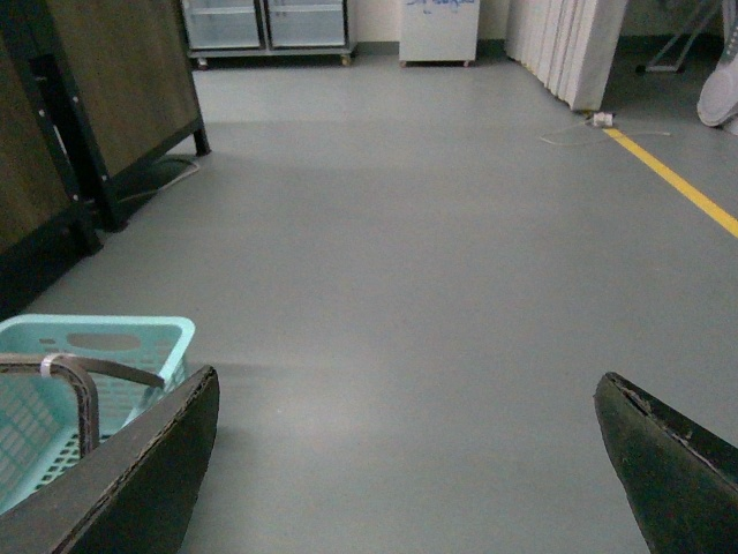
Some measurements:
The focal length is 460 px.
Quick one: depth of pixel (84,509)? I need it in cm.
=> 6.1
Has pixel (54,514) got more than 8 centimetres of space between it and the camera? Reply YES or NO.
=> NO.
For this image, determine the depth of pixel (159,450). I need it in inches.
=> 2.9
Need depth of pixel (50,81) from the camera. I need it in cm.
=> 110.8
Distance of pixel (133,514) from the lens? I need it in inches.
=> 2.7
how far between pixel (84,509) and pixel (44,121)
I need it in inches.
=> 51.5
